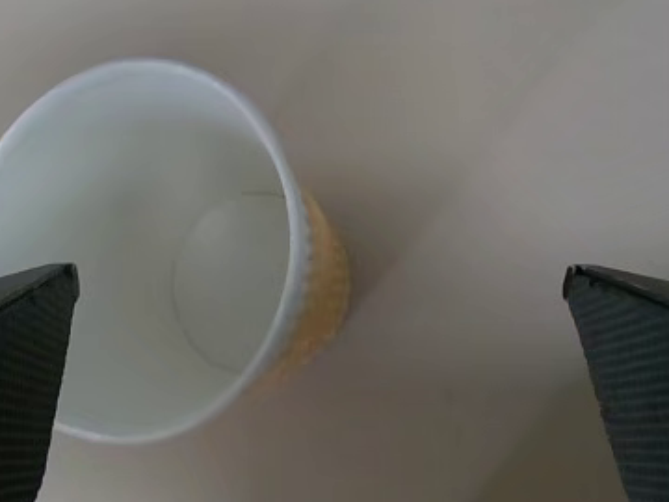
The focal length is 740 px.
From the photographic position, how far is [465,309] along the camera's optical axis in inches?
8.02

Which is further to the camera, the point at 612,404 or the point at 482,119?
the point at 482,119

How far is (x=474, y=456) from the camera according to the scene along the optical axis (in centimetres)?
19.7

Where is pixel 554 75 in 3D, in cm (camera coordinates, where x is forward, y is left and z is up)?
(20.6, -5.9, 4.8)

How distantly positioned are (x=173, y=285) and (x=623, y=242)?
0.125 m

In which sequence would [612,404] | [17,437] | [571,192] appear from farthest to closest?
[571,192], [612,404], [17,437]

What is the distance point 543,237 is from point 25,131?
0.437 ft

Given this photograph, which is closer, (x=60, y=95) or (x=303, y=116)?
(x=60, y=95)

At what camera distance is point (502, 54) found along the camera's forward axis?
21.0 centimetres

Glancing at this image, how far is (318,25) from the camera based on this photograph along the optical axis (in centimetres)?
22.3

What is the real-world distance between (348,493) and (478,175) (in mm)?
94

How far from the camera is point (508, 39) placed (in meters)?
0.210

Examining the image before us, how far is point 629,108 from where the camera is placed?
0.659 ft

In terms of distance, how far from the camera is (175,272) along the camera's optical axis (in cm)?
22.1

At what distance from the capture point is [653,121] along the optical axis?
199 mm

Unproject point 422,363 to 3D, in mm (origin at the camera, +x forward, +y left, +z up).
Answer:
(204, -23, -30)

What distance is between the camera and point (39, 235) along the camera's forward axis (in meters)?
0.155

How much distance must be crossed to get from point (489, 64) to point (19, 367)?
0.167 metres

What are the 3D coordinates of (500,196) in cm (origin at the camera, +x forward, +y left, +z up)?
(20.6, -4.4, 1.5)

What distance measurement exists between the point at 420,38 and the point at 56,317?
0.504 feet

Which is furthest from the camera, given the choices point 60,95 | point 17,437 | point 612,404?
point 60,95

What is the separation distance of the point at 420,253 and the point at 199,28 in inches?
4.00
